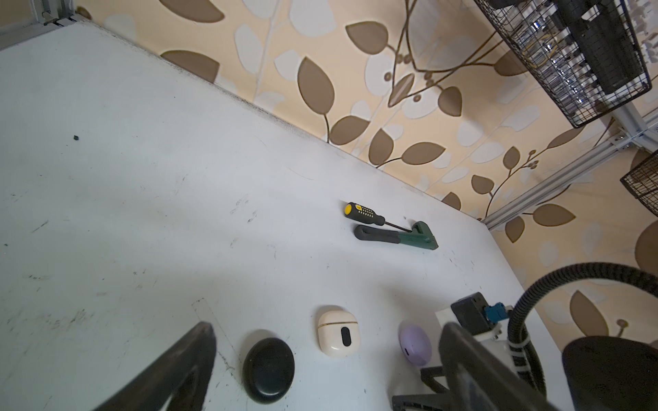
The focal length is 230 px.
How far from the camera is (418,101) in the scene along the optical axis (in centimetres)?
53.0

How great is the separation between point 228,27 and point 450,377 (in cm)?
54.1

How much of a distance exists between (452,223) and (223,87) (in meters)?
0.67

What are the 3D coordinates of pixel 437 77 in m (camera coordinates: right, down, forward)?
(0.235, -0.257, 0.495)

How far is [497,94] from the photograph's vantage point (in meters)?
0.52

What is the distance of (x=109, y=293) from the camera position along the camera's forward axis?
0.648 feet

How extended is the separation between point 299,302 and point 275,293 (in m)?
0.03

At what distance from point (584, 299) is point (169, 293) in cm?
92.2

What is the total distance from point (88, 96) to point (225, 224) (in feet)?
0.77

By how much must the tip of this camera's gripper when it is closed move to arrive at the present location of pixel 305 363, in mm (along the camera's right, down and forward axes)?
(-24, 109, 154)

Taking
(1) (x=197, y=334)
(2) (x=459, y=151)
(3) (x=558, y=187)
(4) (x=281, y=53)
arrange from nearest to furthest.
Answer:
(1) (x=197, y=334), (4) (x=281, y=53), (2) (x=459, y=151), (3) (x=558, y=187)

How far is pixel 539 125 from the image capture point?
0.59 meters

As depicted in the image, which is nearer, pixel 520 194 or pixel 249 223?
pixel 249 223

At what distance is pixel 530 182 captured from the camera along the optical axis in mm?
728

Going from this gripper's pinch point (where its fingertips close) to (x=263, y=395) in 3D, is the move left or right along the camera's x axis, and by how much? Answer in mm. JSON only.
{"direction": "left", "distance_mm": 56}

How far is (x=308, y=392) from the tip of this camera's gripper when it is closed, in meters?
0.19

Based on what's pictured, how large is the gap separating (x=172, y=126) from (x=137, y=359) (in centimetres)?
28.3

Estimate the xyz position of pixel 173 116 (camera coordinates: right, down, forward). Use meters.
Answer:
(-0.237, -0.126, 0.350)

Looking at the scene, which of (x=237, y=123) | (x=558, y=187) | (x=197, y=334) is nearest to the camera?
(x=197, y=334)

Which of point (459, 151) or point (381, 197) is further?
point (459, 151)

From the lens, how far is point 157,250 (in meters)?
0.23

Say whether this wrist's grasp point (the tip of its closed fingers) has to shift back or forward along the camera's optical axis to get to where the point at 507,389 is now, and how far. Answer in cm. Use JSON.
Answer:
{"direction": "back", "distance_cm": 3.1}

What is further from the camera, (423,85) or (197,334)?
(423,85)

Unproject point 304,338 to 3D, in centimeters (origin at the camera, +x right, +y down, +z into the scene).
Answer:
(-2.8, 14.3, 26.2)

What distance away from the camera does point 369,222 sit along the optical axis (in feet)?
1.42

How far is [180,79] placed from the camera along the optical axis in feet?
1.34

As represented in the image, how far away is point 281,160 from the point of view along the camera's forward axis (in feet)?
1.39
